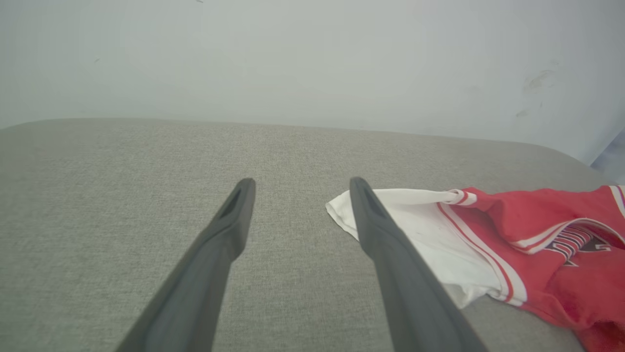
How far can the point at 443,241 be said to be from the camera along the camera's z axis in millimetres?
212

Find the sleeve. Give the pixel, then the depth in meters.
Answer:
(439,230), 0.224 meters

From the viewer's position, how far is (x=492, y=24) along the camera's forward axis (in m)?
0.514

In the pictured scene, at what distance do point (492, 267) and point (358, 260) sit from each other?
0.111m

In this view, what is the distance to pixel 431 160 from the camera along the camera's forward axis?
0.355 metres

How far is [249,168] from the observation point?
0.895ft

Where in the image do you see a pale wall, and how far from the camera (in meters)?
[313, 59], 0.501 meters

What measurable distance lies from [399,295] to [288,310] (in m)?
0.120

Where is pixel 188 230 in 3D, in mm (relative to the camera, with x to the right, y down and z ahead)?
(-100, 50, 194)

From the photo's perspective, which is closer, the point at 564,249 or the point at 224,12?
the point at 564,249

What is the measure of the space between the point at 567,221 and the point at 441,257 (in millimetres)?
156

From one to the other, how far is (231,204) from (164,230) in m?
0.142

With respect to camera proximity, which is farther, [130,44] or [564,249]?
[130,44]

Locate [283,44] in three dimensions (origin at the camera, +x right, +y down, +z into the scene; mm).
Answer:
(-54, -250, 476)

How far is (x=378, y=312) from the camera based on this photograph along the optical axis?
0.164 meters

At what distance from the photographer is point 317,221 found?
0.219 metres

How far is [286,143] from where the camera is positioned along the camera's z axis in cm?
34.3

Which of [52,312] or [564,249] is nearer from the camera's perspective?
[52,312]

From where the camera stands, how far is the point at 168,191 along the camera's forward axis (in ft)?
0.742
